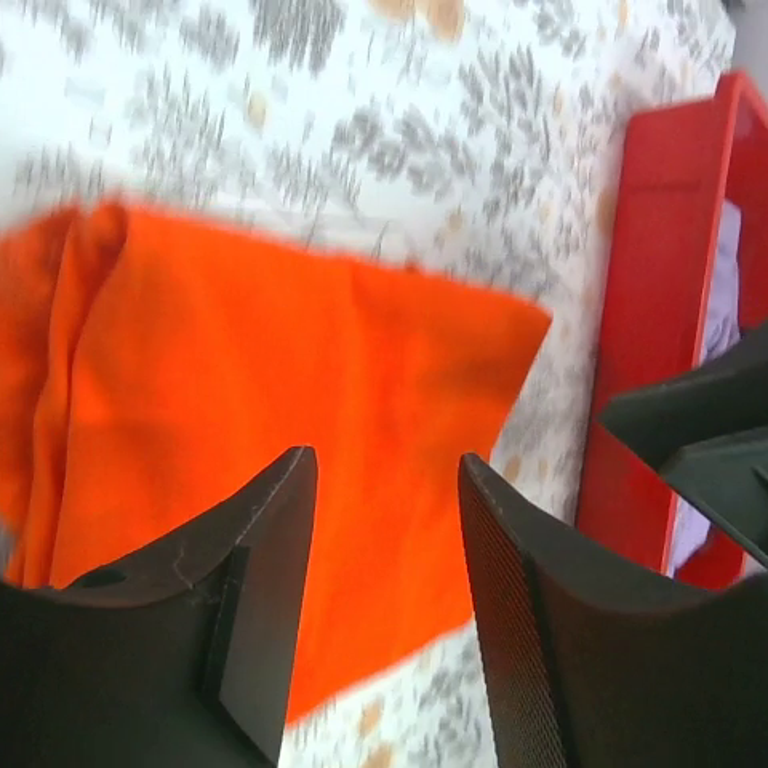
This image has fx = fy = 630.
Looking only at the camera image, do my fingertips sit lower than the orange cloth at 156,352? Yes.
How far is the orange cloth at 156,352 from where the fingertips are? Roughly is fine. About 9 cm.
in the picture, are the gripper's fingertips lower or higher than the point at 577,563 Higher.
